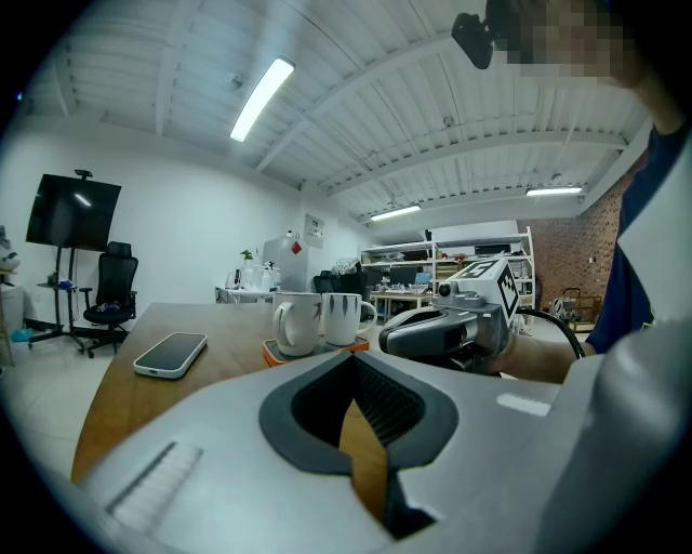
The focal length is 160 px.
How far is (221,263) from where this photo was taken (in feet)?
6.629

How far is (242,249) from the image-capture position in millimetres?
2271

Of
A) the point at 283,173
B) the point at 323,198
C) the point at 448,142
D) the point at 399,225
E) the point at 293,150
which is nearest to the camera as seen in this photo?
the point at 448,142

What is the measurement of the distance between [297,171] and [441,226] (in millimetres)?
3552

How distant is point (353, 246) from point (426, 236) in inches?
103.62

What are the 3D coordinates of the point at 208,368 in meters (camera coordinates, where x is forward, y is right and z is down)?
(0.171, -0.199, 0.135)

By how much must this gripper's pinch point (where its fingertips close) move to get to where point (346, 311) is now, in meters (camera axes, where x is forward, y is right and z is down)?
(0.173, -0.010, 0.012)

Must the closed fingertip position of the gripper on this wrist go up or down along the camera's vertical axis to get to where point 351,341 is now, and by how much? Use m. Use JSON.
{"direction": "down", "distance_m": 0.075}

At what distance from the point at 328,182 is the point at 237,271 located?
8.119 feet

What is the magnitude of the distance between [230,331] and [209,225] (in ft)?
8.002

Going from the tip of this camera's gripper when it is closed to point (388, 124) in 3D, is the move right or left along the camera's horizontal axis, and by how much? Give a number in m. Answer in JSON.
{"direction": "right", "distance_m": 0.530}

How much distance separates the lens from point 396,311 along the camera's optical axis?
12.559 ft

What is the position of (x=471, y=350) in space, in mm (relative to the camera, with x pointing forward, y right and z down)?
(133, 125, 77)

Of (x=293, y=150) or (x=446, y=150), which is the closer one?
(x=446, y=150)

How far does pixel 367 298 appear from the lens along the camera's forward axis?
2181 millimetres

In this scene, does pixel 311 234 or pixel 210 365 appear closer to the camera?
pixel 210 365

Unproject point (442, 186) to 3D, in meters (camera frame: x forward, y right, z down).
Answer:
(2.851, 1.948, -1.793)

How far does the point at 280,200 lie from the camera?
9.150ft

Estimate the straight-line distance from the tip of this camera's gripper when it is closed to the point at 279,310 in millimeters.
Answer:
136

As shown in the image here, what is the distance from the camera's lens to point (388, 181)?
2965 millimetres

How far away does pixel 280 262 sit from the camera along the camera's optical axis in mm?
2167

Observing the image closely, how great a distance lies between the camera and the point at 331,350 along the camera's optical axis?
26.7cm

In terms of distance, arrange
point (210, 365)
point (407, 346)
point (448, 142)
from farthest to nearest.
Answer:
point (448, 142) → point (210, 365) → point (407, 346)

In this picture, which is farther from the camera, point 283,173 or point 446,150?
point 283,173

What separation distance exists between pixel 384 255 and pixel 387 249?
311 mm

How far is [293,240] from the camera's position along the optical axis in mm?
2350

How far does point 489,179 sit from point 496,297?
373.3 centimetres
